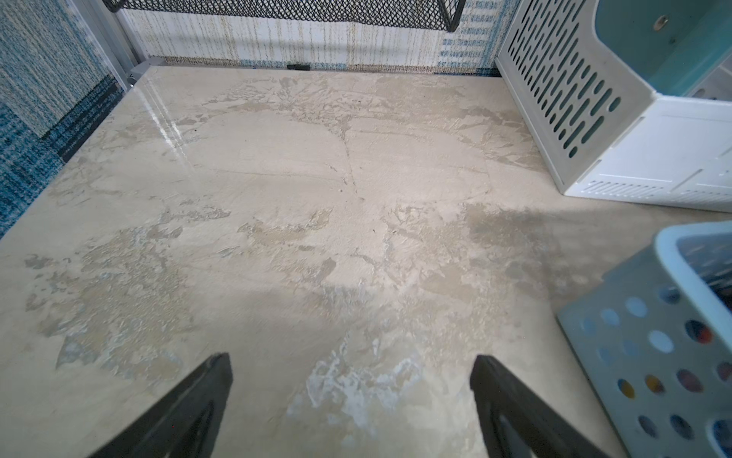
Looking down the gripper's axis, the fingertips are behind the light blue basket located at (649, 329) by 1.8 centimetres.
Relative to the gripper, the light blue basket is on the right.
